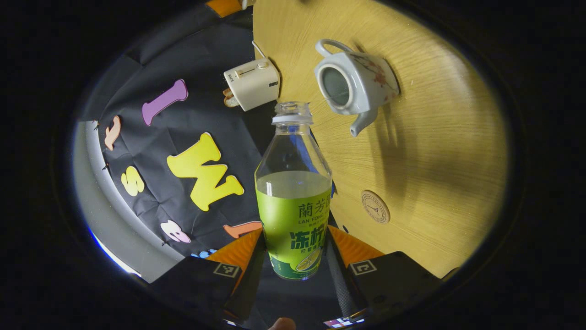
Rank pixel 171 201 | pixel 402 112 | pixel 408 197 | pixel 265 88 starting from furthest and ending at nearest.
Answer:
pixel 171 201
pixel 265 88
pixel 408 197
pixel 402 112

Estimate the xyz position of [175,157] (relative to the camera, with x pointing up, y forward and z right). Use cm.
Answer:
(5.6, 51.5, -54.7)

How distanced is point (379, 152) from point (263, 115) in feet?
1.651

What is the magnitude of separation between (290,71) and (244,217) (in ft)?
2.242

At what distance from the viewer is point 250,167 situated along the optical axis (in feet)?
1.923

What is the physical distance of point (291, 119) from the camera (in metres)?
0.092

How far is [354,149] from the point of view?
24.1cm

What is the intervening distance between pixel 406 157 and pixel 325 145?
22.9 cm

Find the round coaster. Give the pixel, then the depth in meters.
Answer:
(376, 206), 0.255 meters

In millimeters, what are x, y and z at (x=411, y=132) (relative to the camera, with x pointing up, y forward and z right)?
(42, 108, 121)

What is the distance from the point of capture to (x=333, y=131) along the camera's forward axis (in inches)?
10.96

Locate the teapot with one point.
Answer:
[355, 83]

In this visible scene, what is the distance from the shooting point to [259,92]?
14.32 inches

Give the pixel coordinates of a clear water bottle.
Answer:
(294, 201)

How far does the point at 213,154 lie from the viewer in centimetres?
54.6

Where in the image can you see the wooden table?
(435, 151)

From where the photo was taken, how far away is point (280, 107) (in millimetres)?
94

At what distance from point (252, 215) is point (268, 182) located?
62.5cm

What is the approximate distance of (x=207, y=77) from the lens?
451mm

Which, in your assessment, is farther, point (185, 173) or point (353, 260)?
point (185, 173)

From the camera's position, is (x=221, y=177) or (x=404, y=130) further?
(x=221, y=177)
